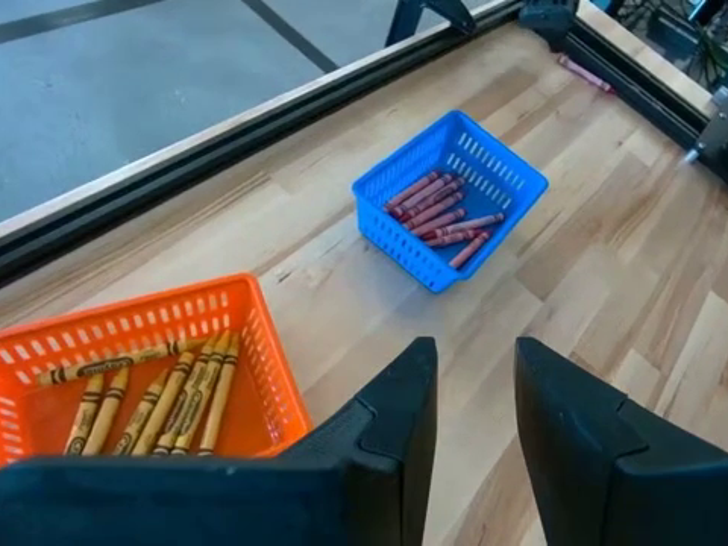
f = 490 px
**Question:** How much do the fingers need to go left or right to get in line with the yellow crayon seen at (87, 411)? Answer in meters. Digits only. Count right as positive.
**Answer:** -0.213

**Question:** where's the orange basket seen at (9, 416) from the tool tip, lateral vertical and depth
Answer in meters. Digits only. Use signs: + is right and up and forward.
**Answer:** (-0.243, -0.107, +0.127)

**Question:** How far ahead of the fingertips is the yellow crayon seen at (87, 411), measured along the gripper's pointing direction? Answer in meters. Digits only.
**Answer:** 0.142

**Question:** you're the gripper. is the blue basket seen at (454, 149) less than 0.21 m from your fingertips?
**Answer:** no

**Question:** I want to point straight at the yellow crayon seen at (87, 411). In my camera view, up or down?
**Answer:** down

